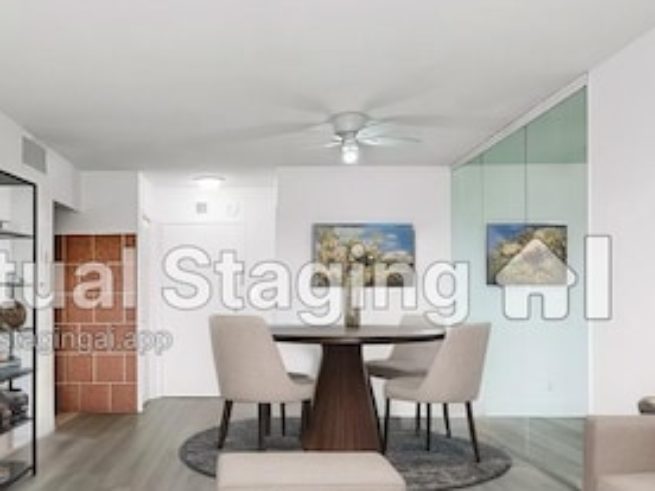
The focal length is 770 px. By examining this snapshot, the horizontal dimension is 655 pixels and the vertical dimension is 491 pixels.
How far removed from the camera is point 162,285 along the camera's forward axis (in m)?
8.84

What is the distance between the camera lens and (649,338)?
4.20 m

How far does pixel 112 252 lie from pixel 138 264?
0.29 meters

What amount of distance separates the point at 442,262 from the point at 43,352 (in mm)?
3958

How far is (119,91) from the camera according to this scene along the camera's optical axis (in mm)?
4890

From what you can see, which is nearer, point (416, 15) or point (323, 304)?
point (416, 15)

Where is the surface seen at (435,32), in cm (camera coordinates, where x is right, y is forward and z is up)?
(52, 402, 107)

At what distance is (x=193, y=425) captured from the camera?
22.8 ft

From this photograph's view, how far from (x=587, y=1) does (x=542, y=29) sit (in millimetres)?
371

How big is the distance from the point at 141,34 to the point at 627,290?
116 inches

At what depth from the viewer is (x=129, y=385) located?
7738mm

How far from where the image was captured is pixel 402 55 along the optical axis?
172 inches

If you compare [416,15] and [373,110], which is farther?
[373,110]

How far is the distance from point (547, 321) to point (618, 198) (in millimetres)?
1339

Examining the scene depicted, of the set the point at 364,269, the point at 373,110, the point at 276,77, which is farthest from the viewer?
the point at 364,269

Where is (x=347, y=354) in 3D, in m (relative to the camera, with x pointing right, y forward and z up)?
(0.13, 5.46, -0.78)

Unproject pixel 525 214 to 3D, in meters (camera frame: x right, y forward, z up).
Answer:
(1.43, 5.89, 0.22)

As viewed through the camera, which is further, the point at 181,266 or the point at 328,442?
the point at 181,266

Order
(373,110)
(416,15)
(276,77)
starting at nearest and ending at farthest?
1. (416,15)
2. (276,77)
3. (373,110)

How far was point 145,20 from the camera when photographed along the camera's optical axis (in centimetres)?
368

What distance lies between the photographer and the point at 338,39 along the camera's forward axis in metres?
4.05

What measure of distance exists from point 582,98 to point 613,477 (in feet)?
8.79

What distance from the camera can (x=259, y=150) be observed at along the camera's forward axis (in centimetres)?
691
